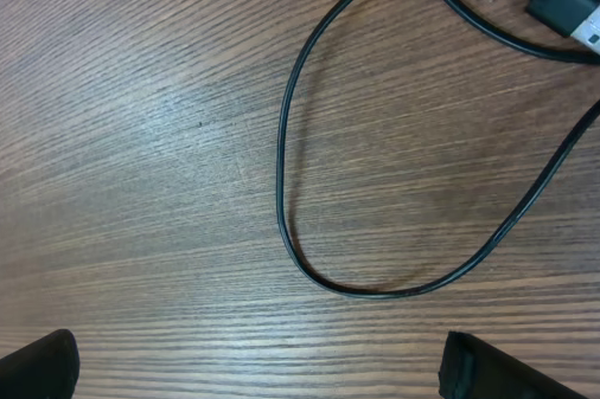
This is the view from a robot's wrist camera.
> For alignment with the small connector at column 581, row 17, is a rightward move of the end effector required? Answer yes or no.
yes
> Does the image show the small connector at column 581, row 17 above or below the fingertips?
above
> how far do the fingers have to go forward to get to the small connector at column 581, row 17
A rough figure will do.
~0.06m
